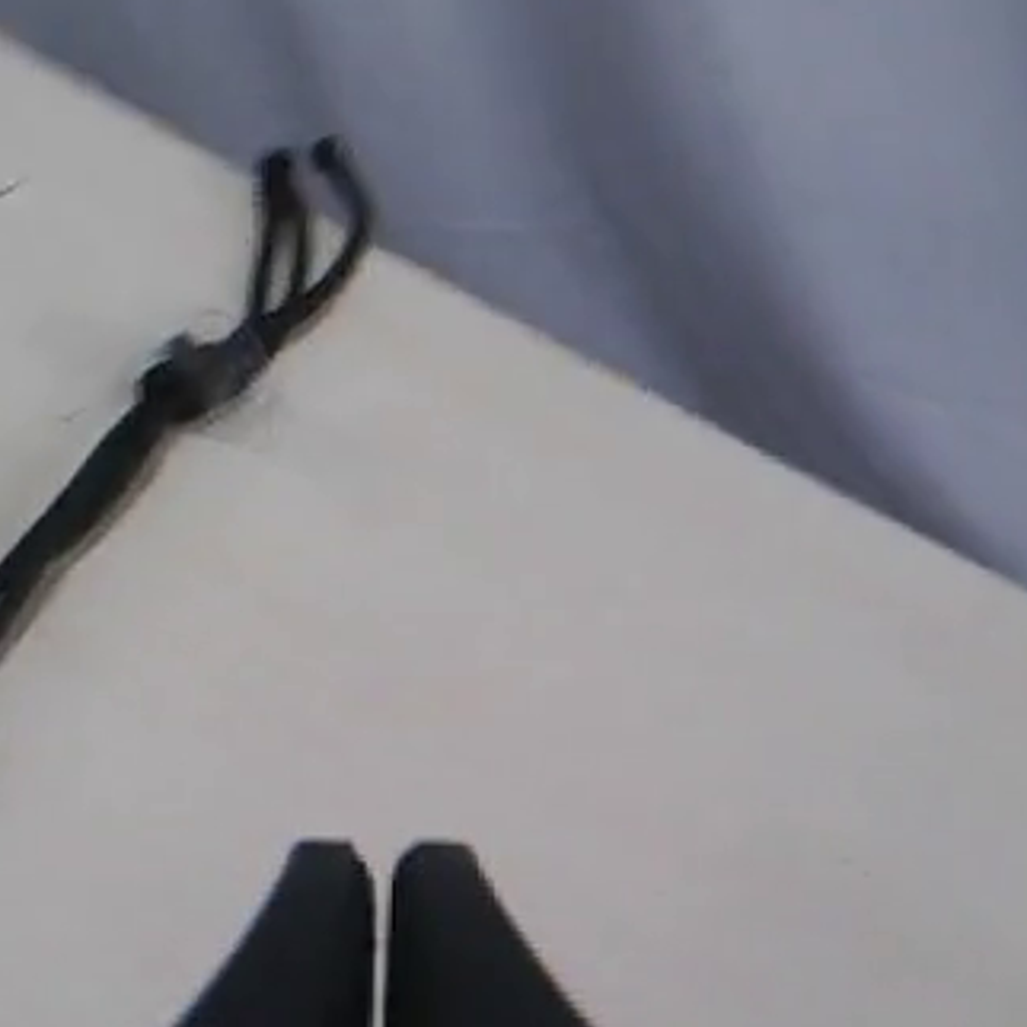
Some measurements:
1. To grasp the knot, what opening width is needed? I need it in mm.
28
